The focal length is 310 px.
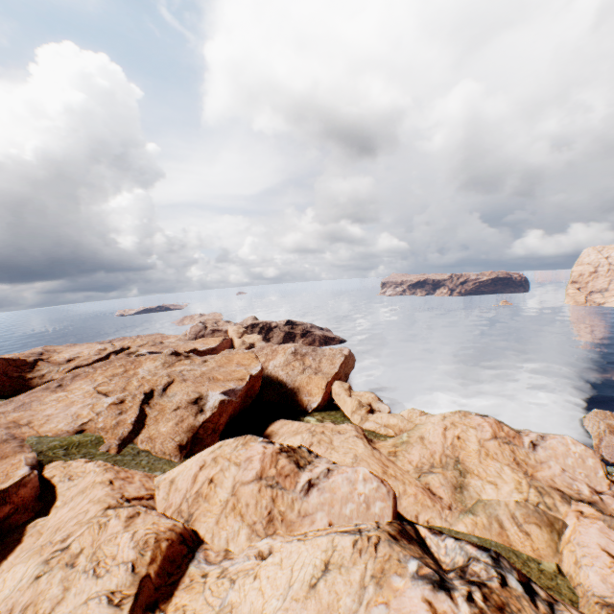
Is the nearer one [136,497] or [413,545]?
[413,545]

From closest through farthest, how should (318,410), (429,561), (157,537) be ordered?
(429,561)
(157,537)
(318,410)

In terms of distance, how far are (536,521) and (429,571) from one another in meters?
17.5

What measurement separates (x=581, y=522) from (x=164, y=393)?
46686 mm

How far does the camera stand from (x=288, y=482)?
22.9 meters

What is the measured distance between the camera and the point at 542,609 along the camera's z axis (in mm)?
11469

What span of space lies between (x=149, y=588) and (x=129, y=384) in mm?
36132

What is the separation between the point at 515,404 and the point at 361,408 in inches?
1184

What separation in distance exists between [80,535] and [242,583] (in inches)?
443

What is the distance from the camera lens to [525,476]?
2838cm

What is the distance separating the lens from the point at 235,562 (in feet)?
56.2

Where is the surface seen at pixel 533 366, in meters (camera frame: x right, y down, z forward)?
(55.11, 14.56, 74.56)

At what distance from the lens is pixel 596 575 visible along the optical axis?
739 inches

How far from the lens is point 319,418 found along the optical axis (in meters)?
51.9

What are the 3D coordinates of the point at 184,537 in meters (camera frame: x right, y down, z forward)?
(-7.41, 13.99, 18.61)

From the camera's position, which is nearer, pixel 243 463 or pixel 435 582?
pixel 435 582

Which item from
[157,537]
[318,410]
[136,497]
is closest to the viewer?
[157,537]

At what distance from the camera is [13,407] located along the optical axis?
41.4m

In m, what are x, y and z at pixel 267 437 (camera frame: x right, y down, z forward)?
(-5.26, 17.30, 40.56)

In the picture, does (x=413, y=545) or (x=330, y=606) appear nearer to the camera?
(x=330, y=606)

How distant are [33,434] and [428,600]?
143 feet

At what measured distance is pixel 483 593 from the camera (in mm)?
11258

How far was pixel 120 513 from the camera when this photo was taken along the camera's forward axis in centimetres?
1920
